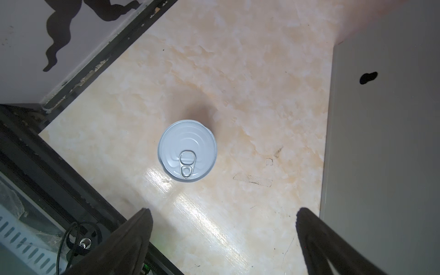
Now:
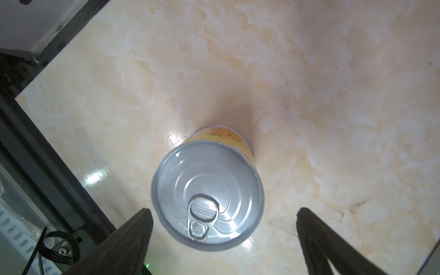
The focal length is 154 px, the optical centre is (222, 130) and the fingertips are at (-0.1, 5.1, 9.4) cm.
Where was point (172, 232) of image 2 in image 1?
[172, 176]
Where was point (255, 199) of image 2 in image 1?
[212, 146]
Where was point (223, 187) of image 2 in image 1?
[196, 143]
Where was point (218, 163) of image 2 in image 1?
[191, 131]
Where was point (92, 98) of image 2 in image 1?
[102, 122]
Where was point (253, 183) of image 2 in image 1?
[210, 138]
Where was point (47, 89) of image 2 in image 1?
[66, 123]
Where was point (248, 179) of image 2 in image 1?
[207, 135]
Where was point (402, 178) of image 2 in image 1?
[294, 130]
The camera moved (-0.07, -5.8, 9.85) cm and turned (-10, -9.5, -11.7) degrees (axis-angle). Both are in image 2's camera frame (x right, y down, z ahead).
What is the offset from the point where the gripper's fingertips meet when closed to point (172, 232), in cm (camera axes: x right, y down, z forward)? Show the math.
Same point in image 1: (172, 176)
Lens distortion: small
With the camera's turn undone = (172, 176) rotated by (10, 9.5, 11.7) degrees = (195, 139)
Disparity in y = 139 − 232 = -93 px
Pixels from centre = 139 − 130 = 9 px
Depth = (focal length × move down − pixels from centre × move ahead) ÷ disparity = (154 × (-5.8) − 9 × 9.85) ÷ (-93) = (-893.2 − 88.65) ÷ (-93) = -981.85 ÷ (-93) = 10.6 cm
Right of the camera ≈ -3.5 cm
Down from the camera ≈ 6.5 cm
From the fingertips = (right, down, depth) − fingertips = (-3.5, 6.5, 10.6) − (-0.1, 5.1, 9.4) = (-3.4, 1.4, 1.2) cm
Would the fingertips close on that exact spot? no
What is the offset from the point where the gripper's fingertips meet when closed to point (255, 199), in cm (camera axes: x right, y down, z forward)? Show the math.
Same point in image 1: (212, 146)
Lens distortion: small
With the camera's turn undone = (212, 146) rotated by (10, 9.5, 11.7) degrees = (237, 119)
Disparity in y = 119 − 199 = -80 px
Pixels from centre = 119 − 130 = -11 px
Depth = (focal length × move down − pixels from centre × move ahead) ÷ disparity = (154 × (-5.8) − (-11) × 9.85) ÷ (-80) = (-893.2 − (-108.35)) ÷ (-80) = -784.85 ÷ (-80) = 9.8 cm
Right of the camera ≈ 2.1 cm
Down from the camera ≈ 4.1 cm
From the fingertips = (right, down, depth) − fingertips = (2.1, 4.1, 9.8) − (-0.1, 5.1, 9.4) = (2.2, -1.0, 0.4) cm
Would the fingertips close on that exact spot? maybe
